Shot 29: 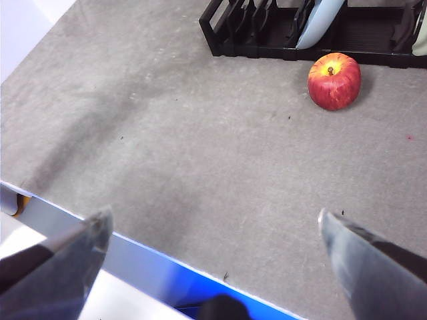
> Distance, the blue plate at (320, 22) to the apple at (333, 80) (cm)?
7.9 cm.
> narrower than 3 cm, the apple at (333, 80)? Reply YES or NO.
NO.
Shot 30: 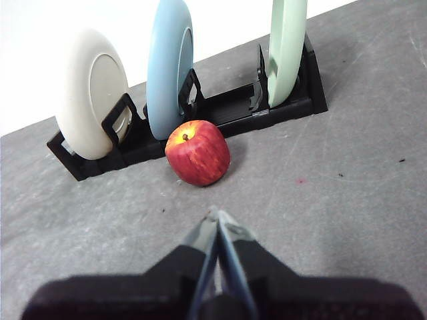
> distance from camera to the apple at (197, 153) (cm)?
31.4 cm.
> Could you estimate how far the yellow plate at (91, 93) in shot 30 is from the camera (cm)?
39.9 cm.
